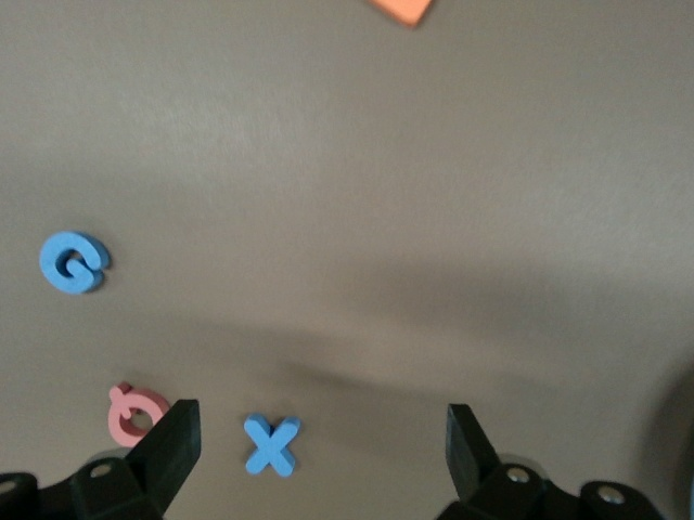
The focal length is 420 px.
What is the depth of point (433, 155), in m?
0.21
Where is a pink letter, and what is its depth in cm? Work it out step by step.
Position in the image: (137, 412)
Edge pixels: (110, 430), (148, 390)
Span in the image = sqrt((148 - 110)^2 + (430 - 390)^2) = 55 px
True span ≈ 3.0 cm
Depth = focal length * true span / span in the image = 420 * 3.0 / 55 = 22.9 cm
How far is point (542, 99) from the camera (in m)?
0.21
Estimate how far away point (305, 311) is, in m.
0.22
